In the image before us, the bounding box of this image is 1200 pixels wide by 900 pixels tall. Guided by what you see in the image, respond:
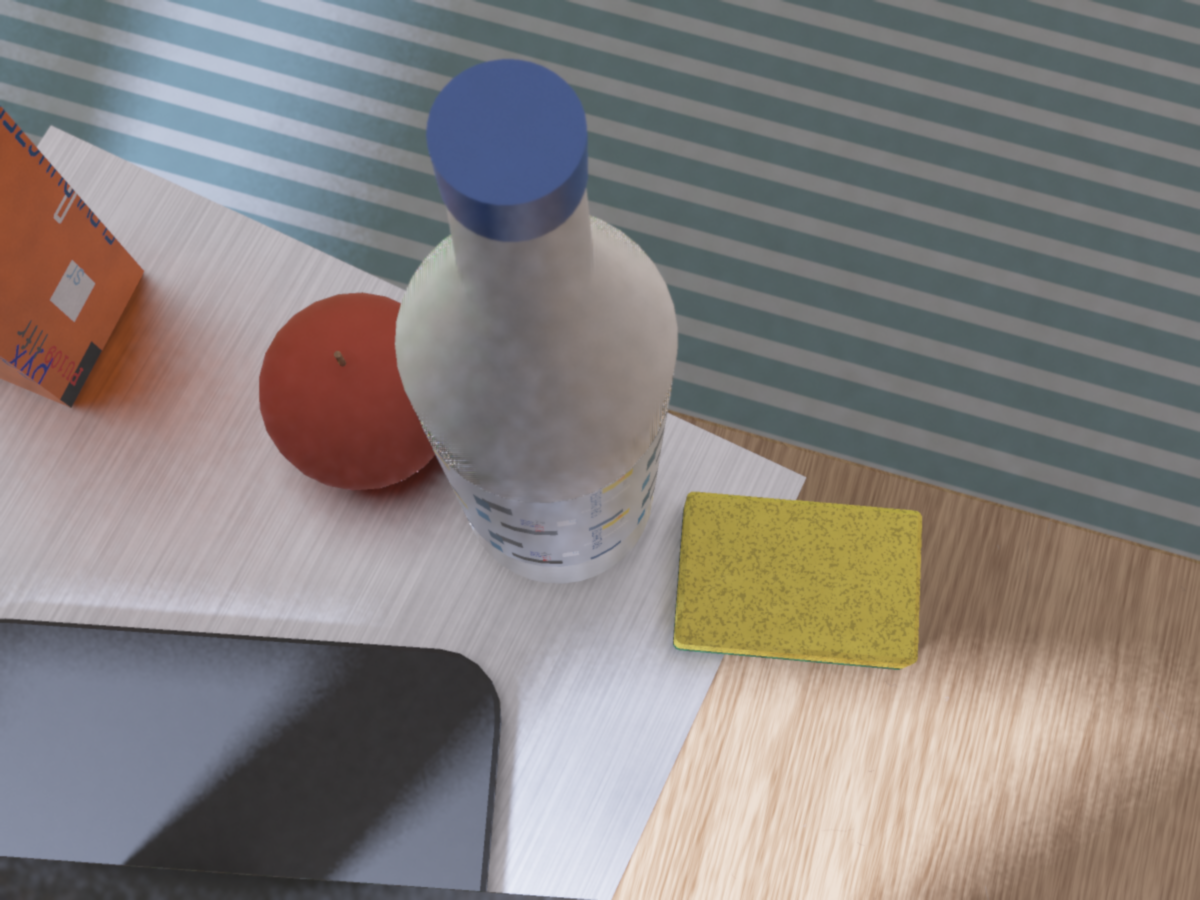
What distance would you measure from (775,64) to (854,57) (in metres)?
0.095

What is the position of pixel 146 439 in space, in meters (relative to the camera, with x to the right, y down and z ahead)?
(-0.184, -0.004, 0.549)

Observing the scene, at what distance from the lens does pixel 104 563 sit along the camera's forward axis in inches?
21.09

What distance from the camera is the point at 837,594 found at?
50.7 cm

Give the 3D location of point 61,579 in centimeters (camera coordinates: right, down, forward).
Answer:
(-21.3, 5.1, 53.4)

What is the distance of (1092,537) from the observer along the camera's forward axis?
1.766 ft

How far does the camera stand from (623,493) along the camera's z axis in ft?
1.364

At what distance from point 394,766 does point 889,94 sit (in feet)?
4.212

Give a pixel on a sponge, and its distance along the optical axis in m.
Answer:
(799, 581), 0.508 m

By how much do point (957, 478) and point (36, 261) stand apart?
1.160 meters

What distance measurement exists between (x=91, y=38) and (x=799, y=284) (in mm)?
893

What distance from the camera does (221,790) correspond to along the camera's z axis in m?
0.504

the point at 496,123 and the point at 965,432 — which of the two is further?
the point at 965,432

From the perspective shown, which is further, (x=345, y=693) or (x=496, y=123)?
(x=345, y=693)

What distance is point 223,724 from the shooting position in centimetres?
51.0

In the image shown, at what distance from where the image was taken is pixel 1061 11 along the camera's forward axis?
1620 mm

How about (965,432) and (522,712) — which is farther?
(965,432)

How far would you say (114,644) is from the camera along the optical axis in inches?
20.38
